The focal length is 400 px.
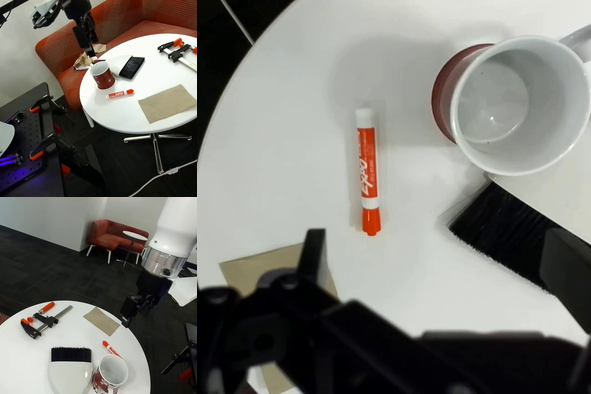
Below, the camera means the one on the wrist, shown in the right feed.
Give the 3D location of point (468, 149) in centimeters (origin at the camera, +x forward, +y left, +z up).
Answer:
(30.0, -5.4, 3.5)

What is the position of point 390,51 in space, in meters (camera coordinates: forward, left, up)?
(0.350, 0.004, 0.127)

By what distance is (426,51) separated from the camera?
0.354 m

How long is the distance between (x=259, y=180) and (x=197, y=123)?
79.8cm

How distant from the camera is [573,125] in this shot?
30.5 centimetres

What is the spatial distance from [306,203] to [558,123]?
8.93 inches

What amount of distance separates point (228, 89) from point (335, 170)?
11.7cm

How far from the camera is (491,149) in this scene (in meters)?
0.362

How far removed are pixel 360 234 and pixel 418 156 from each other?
0.096 meters

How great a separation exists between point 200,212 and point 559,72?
1.066 feet

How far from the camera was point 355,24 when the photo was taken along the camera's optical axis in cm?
33.9

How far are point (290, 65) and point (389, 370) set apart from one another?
31.6 cm

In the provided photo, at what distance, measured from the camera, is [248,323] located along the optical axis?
0.348ft

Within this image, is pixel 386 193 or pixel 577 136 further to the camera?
pixel 386 193

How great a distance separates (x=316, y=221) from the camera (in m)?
0.388

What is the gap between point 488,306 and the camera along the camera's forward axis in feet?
1.451

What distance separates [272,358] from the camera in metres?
0.113

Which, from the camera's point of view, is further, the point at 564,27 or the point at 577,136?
the point at 564,27

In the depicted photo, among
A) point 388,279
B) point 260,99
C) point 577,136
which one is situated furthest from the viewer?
point 388,279

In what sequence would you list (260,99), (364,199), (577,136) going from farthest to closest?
(364,199) > (260,99) > (577,136)

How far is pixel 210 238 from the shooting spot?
373 mm

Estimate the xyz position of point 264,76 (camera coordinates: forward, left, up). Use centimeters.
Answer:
(33.9, 11.2, 10.4)

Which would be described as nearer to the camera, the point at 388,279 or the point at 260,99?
the point at 260,99
